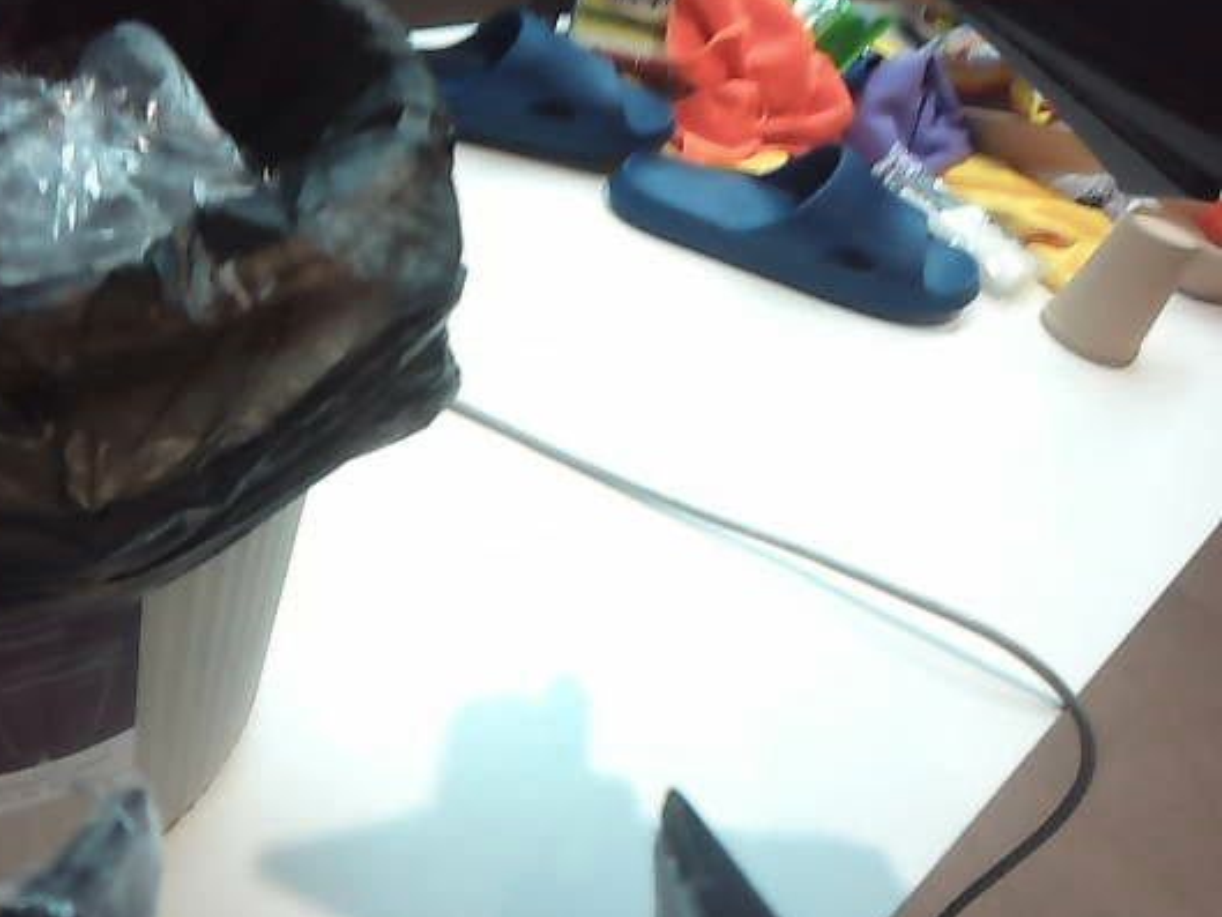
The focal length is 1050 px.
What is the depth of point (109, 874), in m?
0.085
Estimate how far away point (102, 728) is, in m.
0.283
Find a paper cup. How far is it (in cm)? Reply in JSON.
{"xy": [1121, 282], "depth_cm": 75.6}
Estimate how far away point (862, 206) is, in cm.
74.6
